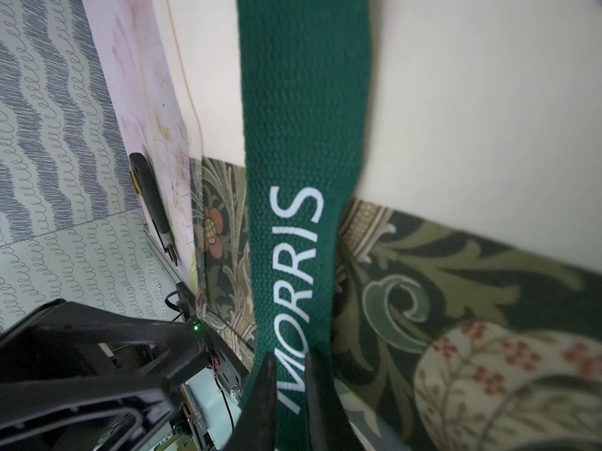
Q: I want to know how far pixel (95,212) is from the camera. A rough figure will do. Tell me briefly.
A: The distance from the camera to pixel (95,212) is 466mm.
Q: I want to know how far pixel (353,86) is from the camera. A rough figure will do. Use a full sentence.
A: Seen from the camera, pixel (353,86) lies at a depth of 61mm.
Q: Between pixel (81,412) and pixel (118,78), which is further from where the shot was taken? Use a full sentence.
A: As for pixel (118,78) and pixel (81,412), the farther away is pixel (118,78).
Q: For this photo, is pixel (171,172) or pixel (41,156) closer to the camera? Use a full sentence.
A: In the comparison between pixel (171,172) and pixel (41,156), the closer to the camera is pixel (171,172).
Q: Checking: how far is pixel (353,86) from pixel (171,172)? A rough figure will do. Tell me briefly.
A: Taking depth into account, pixel (353,86) and pixel (171,172) are 271mm apart.
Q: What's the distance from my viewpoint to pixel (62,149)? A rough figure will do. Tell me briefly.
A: The camera's distance to pixel (62,149) comes out to 402mm.
